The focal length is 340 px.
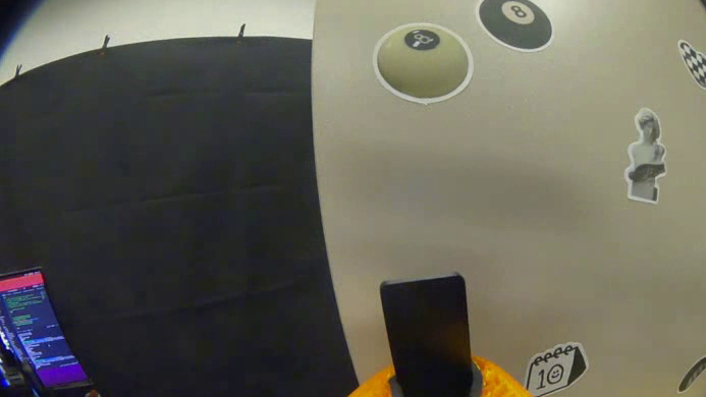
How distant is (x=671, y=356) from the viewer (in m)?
0.120

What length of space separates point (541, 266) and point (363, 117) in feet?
0.369

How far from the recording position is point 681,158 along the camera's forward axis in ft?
0.418

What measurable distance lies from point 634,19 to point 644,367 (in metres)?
0.288

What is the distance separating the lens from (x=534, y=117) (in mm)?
133

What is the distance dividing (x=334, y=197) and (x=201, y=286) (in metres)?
0.459

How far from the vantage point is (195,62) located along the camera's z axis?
1.541 feet

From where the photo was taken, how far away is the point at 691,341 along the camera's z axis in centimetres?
11.9

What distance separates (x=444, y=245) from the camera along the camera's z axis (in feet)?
0.434

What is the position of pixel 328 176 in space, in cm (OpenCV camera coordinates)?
(-1.0, -1.0, 13.2)

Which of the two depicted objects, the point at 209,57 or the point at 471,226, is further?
the point at 209,57

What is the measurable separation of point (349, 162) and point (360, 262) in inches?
1.82

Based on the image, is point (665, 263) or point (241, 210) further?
point (241, 210)

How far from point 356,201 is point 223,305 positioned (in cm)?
46.8

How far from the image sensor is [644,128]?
0.426ft

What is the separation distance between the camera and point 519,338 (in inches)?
5.09

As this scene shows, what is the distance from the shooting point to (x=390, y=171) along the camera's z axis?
0.440 ft

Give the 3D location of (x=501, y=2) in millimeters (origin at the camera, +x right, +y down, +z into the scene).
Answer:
(70, -125, 135)

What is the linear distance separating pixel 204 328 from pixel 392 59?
530 millimetres

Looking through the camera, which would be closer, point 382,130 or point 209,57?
point 382,130

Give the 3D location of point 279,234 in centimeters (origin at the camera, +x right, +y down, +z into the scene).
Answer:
(-12.8, 6.7, 54.9)
